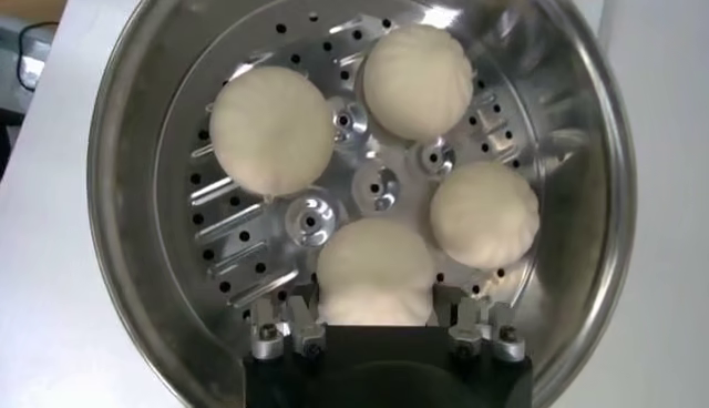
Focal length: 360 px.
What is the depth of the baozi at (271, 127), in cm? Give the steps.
Actual span ~ 7.4 cm
Endpoints: (252, 70), (292, 192)
Span in the image = sqrt((292 - 252)**2 + (192 - 70)**2) = 128 px
Depth = focal length * actual span / span in the image = 360 * 7.4 / 128 = 20.8 cm
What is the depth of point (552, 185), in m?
0.25
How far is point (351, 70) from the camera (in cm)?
25.7
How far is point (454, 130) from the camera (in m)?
0.27
